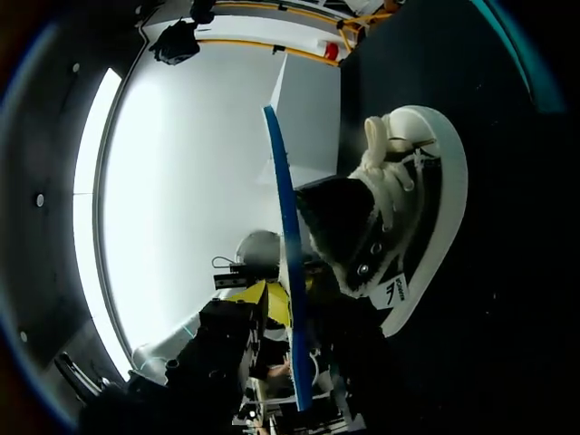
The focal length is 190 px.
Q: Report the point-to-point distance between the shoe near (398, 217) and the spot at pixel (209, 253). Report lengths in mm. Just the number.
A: 1687
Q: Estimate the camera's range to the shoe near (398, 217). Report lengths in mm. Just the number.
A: 126
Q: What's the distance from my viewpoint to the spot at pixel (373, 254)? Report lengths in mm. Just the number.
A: 128
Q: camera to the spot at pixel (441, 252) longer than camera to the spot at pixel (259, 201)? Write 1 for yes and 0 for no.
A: 0
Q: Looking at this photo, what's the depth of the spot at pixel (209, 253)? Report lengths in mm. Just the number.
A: 1577
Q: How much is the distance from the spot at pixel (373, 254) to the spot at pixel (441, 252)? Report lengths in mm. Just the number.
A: 71
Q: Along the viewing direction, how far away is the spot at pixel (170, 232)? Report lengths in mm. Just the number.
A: 1484
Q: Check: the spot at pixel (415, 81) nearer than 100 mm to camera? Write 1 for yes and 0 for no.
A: 0
